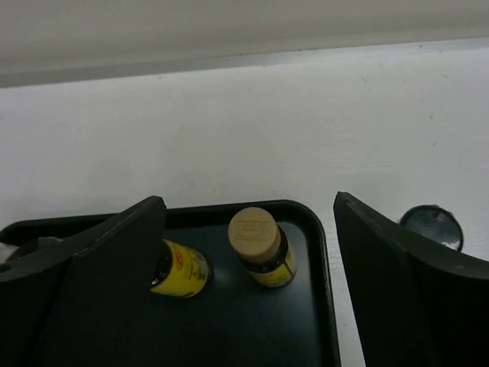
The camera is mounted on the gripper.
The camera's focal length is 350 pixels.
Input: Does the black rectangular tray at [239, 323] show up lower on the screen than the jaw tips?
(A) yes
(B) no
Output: A
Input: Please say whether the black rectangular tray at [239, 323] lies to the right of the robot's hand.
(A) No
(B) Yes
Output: A
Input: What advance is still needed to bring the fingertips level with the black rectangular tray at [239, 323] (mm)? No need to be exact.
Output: 7 millimetres
